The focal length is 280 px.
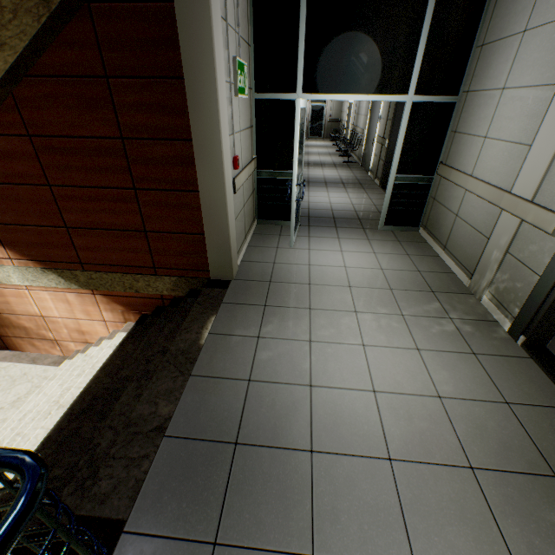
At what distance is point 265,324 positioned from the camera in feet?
9.34

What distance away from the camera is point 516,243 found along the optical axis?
279 centimetres

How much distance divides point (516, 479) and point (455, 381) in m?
0.71

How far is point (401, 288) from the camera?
3457mm

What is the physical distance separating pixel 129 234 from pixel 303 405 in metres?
2.80

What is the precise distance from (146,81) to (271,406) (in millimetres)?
3011

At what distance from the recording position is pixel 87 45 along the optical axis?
7.95 feet

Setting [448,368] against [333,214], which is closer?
[448,368]

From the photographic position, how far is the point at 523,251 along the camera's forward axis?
2.69m

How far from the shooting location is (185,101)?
2576 mm

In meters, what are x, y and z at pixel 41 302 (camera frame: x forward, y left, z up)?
(4.10, 3.49, -0.37)

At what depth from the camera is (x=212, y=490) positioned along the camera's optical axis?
63.9 inches

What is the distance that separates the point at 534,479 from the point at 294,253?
10.7 ft

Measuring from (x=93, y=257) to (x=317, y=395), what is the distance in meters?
3.28

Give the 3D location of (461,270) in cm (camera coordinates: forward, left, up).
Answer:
(365, -242, 9)

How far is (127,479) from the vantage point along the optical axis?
1.66m

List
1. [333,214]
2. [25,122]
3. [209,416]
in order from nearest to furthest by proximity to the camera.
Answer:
1. [209,416]
2. [25,122]
3. [333,214]

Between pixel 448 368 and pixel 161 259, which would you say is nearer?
pixel 448 368

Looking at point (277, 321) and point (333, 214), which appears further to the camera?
point (333, 214)

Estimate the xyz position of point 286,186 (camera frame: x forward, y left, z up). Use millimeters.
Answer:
(4836, -159, 1579)

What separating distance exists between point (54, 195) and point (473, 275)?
505cm

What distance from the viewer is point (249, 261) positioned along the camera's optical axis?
13.1ft

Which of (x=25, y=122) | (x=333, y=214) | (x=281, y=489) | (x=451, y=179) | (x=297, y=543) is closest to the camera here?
(x=297, y=543)
